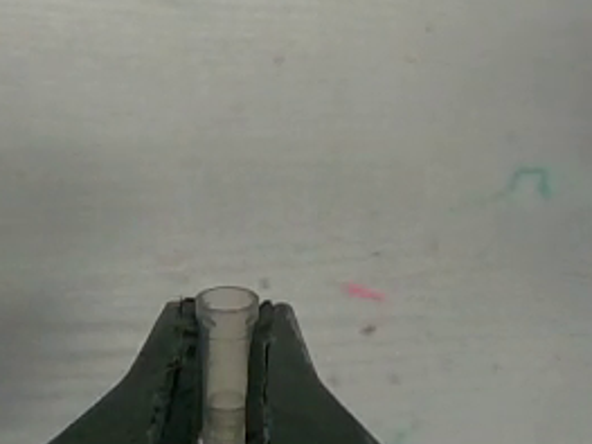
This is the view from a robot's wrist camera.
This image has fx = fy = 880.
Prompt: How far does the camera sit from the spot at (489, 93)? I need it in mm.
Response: 239 millimetres

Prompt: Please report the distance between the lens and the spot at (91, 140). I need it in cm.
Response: 19.4 centimetres

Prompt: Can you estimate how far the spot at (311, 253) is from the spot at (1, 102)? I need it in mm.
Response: 83 millimetres

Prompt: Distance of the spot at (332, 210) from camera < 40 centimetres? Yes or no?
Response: yes

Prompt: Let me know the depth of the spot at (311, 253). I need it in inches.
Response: 8.7 inches

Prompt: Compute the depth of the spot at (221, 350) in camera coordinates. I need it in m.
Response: 0.127 metres

